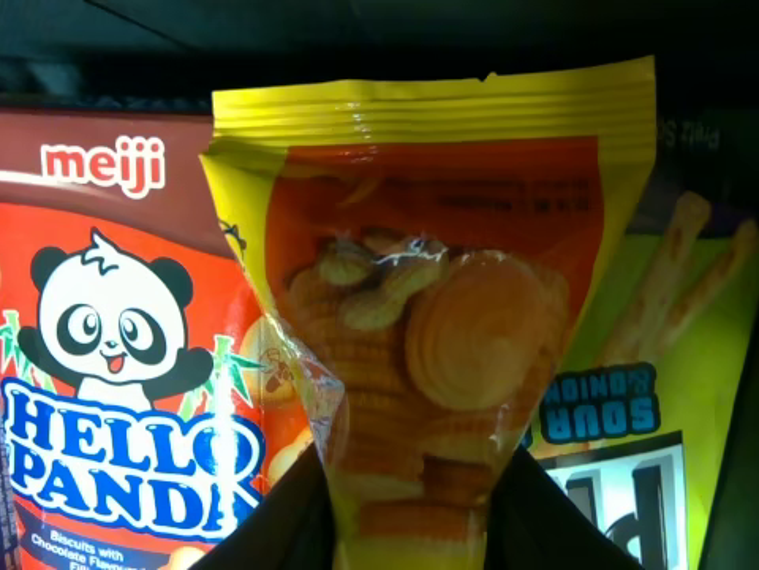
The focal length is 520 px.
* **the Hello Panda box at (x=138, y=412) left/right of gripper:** left
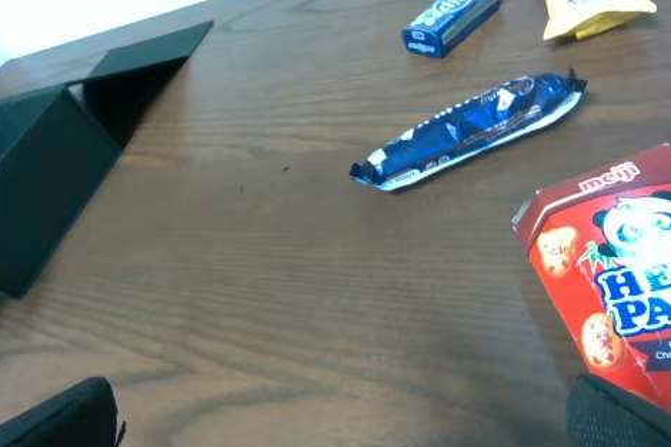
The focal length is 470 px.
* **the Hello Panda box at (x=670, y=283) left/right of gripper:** right
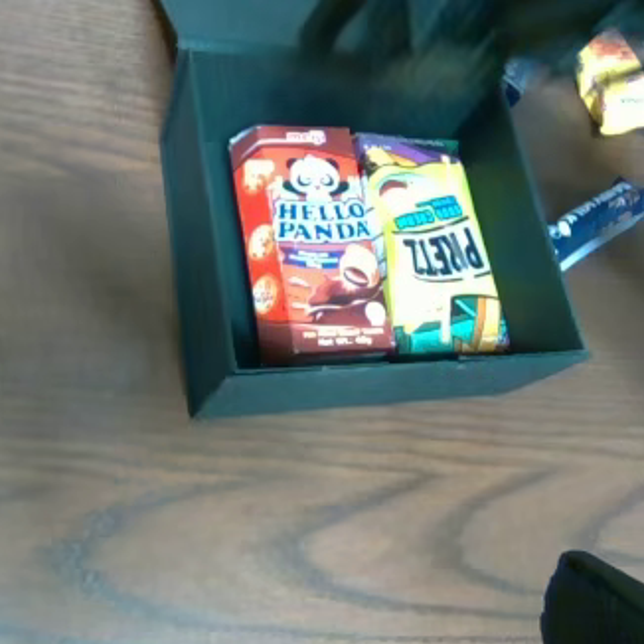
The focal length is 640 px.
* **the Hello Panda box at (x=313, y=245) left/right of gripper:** right
